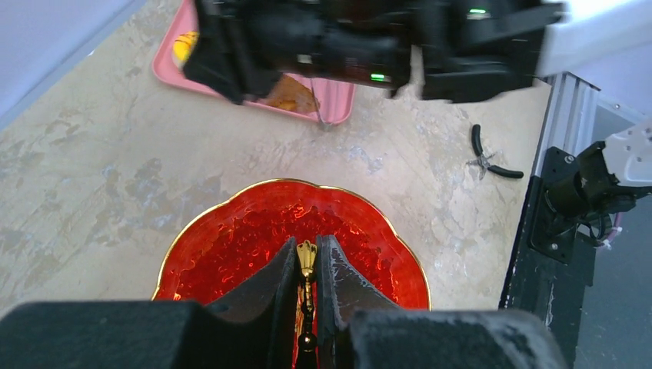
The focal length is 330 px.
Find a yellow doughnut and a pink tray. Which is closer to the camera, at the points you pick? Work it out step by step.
Yellow doughnut: pixel (182, 42), depth ≈ 48.6 cm
Pink tray: pixel (334, 92), depth ≈ 53.8 cm
Compare the depths: 48.6 < 53.8
Answer: yellow doughnut
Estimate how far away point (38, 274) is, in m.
0.375
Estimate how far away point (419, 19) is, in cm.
19.3
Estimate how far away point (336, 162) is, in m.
0.498
